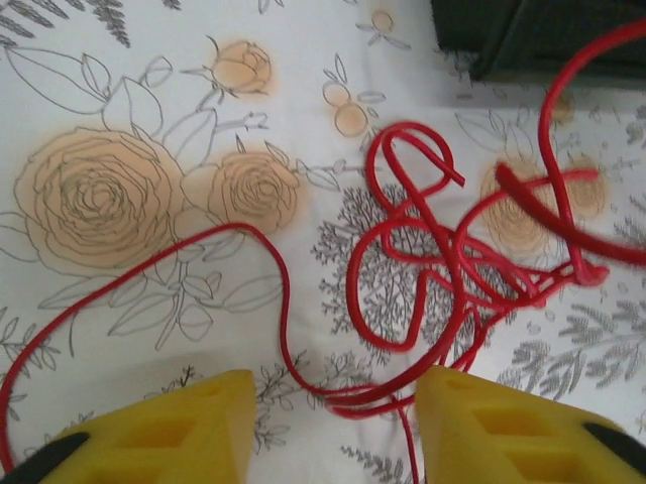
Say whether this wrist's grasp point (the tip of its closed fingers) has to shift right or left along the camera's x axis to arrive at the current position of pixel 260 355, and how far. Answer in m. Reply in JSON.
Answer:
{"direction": "left", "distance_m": 0.021}

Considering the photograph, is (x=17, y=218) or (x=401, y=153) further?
(x=401, y=153)

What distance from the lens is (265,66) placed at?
12.6 cm

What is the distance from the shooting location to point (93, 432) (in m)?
0.066

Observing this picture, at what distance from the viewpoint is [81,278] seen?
0.101 m

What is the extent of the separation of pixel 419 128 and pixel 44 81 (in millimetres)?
115

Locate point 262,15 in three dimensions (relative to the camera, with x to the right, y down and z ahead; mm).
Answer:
(-21, -74, 127)

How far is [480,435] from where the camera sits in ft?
0.199

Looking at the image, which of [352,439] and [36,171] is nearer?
[36,171]

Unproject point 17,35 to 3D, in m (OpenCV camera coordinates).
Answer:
(-0.081, -0.054, 0.102)

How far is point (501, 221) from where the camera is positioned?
0.506 feet

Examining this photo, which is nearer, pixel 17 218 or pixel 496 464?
pixel 496 464

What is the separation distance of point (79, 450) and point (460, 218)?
0.131 m

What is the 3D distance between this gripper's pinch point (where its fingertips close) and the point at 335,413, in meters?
0.034

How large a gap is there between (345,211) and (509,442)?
0.278ft

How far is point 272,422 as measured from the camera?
115 mm

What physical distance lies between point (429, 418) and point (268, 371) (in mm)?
55

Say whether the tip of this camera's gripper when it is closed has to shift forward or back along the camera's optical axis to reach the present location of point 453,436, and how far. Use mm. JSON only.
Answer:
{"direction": "back", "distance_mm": 31}

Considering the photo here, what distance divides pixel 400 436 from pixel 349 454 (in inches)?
0.73

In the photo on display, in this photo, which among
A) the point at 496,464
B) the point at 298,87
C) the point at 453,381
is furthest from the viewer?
the point at 298,87

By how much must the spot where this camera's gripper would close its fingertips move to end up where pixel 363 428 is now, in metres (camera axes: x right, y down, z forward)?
(0.010, 0.025, 0.031)

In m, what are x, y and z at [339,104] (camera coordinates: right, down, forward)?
(0.004, -0.047, 0.134)

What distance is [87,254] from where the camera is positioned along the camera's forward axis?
0.335 feet

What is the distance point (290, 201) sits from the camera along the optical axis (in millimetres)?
124

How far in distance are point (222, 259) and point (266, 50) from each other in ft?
0.226

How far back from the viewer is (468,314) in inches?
5.66

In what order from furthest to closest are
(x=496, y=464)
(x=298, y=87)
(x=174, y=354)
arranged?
(x=298, y=87) > (x=174, y=354) > (x=496, y=464)
